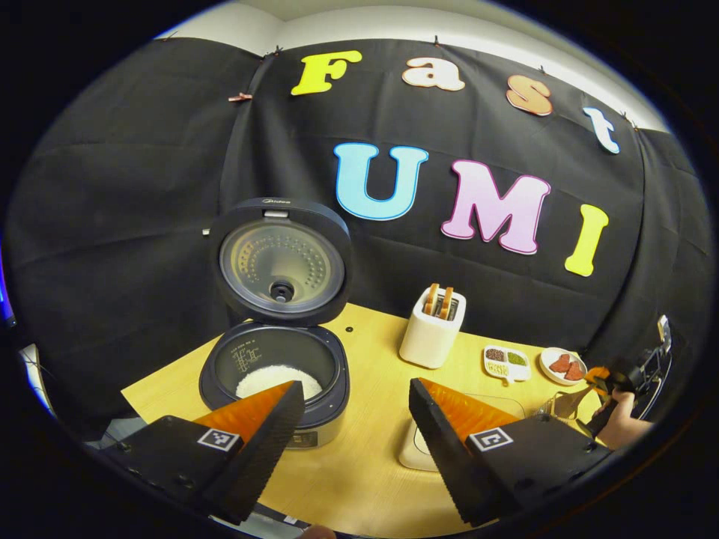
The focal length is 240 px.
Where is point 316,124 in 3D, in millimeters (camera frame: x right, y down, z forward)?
(-177, -681, 809)

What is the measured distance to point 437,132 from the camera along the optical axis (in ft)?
2.238

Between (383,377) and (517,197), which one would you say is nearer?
(383,377)

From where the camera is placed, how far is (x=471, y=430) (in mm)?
71

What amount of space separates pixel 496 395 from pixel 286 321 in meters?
0.544

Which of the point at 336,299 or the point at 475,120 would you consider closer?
the point at 336,299

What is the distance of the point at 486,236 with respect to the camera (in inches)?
28.12

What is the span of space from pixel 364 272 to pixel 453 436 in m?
0.820

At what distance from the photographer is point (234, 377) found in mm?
371

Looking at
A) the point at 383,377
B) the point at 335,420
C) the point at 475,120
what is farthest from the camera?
the point at 475,120

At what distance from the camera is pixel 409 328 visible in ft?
1.873

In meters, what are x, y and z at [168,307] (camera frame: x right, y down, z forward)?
(-0.795, 0.173, 0.748)

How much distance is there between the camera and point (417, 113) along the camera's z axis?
68.1cm

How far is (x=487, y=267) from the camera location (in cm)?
73.5

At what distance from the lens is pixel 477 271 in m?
0.751

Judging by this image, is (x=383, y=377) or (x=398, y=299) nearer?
(x=383, y=377)

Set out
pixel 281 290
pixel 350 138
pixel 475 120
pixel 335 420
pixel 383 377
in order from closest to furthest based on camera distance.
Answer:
pixel 335 420
pixel 281 290
pixel 383 377
pixel 475 120
pixel 350 138

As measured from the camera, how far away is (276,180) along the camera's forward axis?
890 millimetres

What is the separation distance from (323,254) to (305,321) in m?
0.159

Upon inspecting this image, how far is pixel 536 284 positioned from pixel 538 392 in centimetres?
42.5

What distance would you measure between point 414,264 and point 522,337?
534 mm

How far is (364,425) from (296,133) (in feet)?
3.773

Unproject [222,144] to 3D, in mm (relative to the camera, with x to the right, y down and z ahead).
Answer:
(-615, -644, 812)
